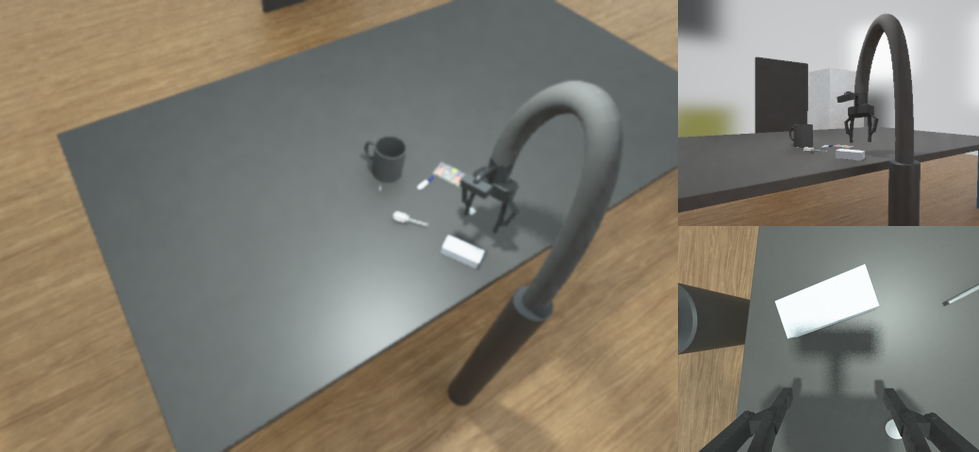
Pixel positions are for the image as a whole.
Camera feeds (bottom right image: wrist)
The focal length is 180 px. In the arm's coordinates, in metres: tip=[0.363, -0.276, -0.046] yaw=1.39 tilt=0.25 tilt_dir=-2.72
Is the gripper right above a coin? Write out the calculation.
Coin: pixel (892, 430)
Going straight down, the gripper lands at: (843, 377)
Error right in the picture ≈ 0.051 m
Error up in the picture ≈ -0.054 m
Picture right, in the arm's axes = (cos(yaw), sin(yaw)) = (cos(1.39), sin(1.39)) = (0.180, 0.984)
Picture up, in the arm's axes = (-sin(yaw), cos(yaw)) = (-0.984, 0.180)
Move = error right × picture right + error up × picture up = 0.051 × (0.180, 0.984) + (-0.054) × (-0.984, 0.180) = (0.062, 0.040) m
New position = tip + move = (0.363, -0.276) + (0.062, 0.040) = (0.425, -0.236) m
Distance to move = √(0.062² + 0.040²) = 0.074 m
Lined up (within 0.02 m)? 0.074 ≥ 0.02, so no
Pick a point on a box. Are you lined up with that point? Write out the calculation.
Box: pixel (827, 302)
Going straight down, the gripper lands at: (843, 377)
Error right in the picture ≈ -0.011 m
Error up in the picture ≈ 0.078 m
Picture right, in the arm's axes = (cos(yaw), sin(yaw)) = (cos(1.39), sin(1.39)) = (0.180, 0.984)
Picture up, in the arm's axes = (-sin(yaw), cos(yaw)) = (-0.984, 0.180)
Move = error right × picture right + error up × picture up = -0.011 × (0.180, 0.984) + 0.078 × (-0.984, 0.180) = (-0.079, 0.003) m
New position = tip + move = (0.363, -0.276) + (-0.079, 0.003) = (0.284, -0.273) m
Distance to move = √((-0.079)² + 0.003²) = 0.079 m
Lined up (within 0.02 m)? 0.079 ≥ 0.02, so no
